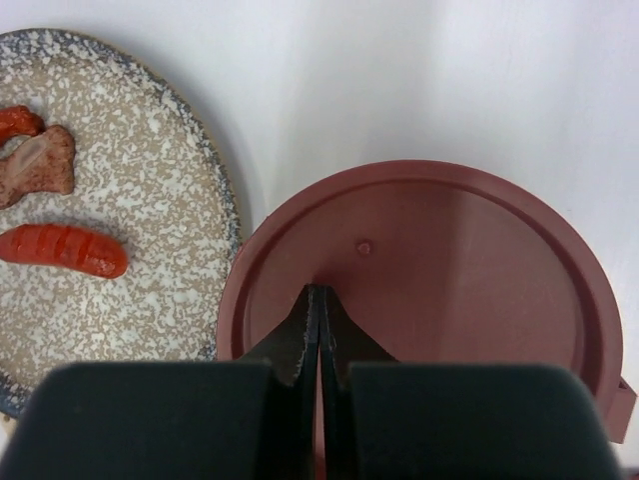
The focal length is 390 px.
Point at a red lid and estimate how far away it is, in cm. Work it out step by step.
Position in the image: (453, 265)
Endpoints: (243, 247), (615, 302)
Size in the image = sqrt((615 - 243)^2 + (302 - 247)^2) = 376 px
Actual size: about 13.5 cm
Distance from the camera = focal length * actual size / size in the image = 390 * 13.5 / 376 = 14.0 cm
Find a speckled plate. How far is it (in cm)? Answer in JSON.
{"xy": [154, 189], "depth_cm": 25.7}
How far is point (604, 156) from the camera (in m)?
0.21
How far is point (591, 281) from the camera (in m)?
0.14
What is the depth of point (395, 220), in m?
0.14
